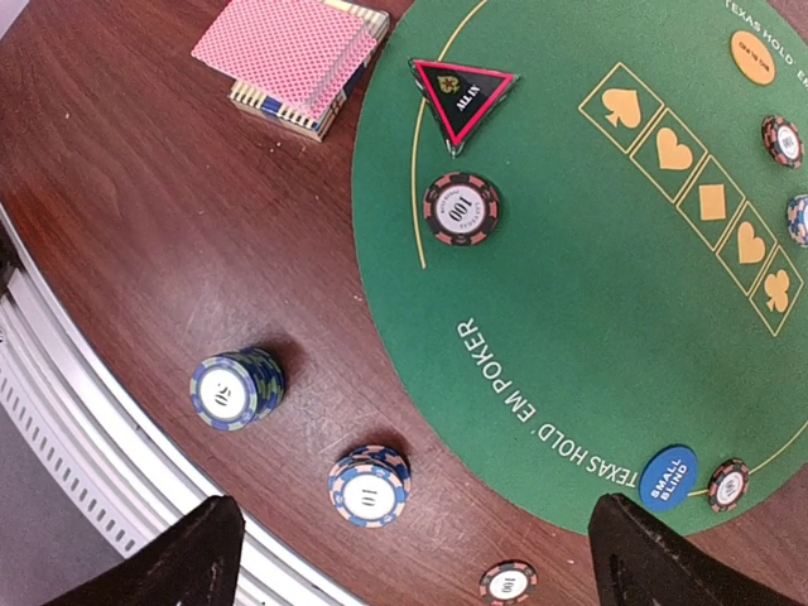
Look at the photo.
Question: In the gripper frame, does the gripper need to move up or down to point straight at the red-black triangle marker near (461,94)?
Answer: You'd move up.

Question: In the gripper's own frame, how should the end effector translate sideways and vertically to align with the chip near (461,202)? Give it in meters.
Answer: The gripper should go 0.025 meters to the right and 0.044 meters up.

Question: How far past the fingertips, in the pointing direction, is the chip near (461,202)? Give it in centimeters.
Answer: Looks like 16.7 centimeters.

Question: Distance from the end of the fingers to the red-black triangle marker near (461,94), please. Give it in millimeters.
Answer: Around 224 millimeters, I'd say.

